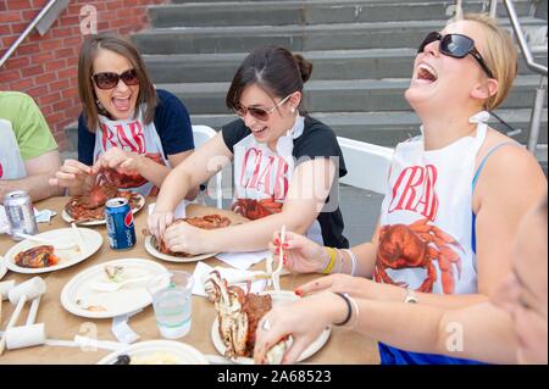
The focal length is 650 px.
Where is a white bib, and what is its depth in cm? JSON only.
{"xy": [431, 216], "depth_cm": 131.3}
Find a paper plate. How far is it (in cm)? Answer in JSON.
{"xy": [276, 301], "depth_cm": 122.7}
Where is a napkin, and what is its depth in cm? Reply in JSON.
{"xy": [223, 273], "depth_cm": 133.7}
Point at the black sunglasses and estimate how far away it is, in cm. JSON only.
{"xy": [456, 48], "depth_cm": 127.7}
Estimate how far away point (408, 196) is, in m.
1.38
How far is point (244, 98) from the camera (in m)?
1.60
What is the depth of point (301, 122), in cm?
169.2
